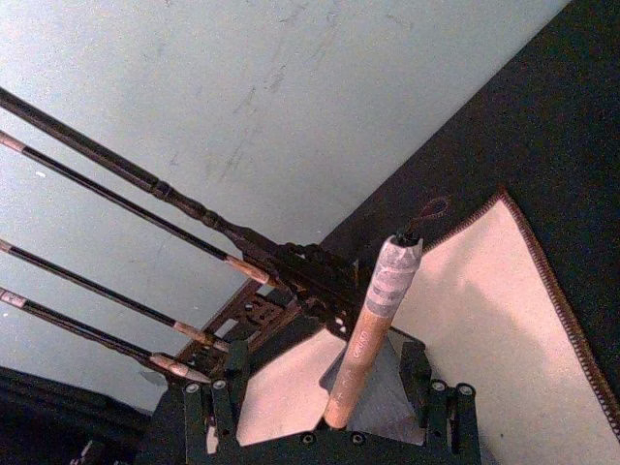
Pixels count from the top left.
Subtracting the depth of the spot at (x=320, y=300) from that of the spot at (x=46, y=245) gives 29.7 centimeters.
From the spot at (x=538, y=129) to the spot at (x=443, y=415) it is 23.5 centimeters.
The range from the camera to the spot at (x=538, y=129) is 27.4 centimeters.
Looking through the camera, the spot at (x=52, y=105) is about 43.4 centimeters away.
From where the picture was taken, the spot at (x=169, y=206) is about 52.3 centimeters away.
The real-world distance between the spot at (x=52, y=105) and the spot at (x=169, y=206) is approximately 17.5 centimeters.
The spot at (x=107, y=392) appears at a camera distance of 97.9 centimeters.
